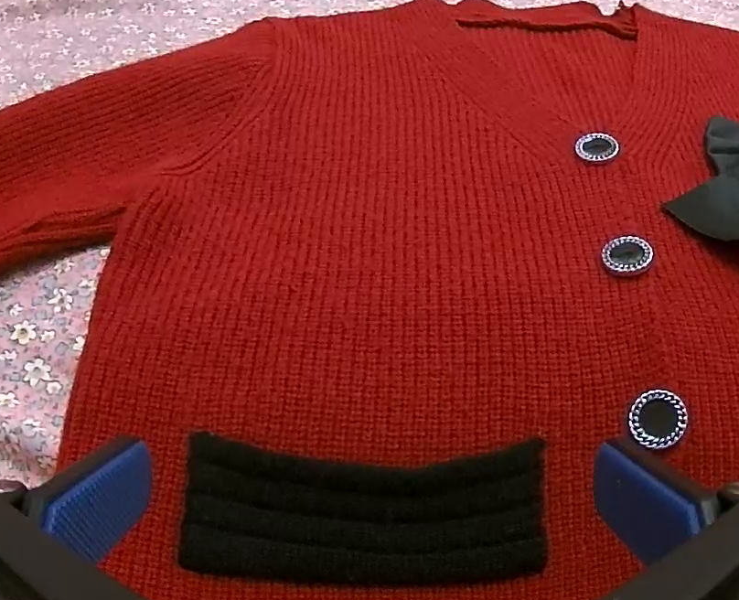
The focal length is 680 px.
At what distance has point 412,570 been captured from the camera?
209 mm

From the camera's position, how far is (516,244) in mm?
275

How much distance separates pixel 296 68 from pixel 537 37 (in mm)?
155

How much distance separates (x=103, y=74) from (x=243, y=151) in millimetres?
99

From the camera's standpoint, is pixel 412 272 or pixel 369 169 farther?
pixel 369 169

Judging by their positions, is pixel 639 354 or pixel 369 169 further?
pixel 369 169

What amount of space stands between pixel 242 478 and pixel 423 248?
0.376ft

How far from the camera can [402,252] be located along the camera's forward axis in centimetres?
27.1

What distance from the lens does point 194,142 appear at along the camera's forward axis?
32.2cm

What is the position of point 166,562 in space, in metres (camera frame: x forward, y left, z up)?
(0.210, 0.067, -0.088)

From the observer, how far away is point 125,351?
0.241 m

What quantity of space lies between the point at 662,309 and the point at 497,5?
0.269 meters

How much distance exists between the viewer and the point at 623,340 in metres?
0.240

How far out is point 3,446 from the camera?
0.748 feet

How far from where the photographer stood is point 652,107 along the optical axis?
343 millimetres

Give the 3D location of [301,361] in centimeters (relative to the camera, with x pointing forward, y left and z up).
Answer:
(24.1, 2.4, -2.2)

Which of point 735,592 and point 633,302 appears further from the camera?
point 633,302
